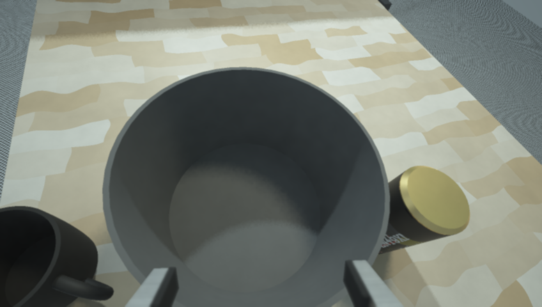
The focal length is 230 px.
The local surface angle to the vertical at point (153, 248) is 8 deg.
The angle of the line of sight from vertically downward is 32 deg.
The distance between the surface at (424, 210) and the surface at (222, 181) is 0.23 m.
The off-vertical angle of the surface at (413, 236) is 0 deg.
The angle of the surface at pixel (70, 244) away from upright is 1 deg.
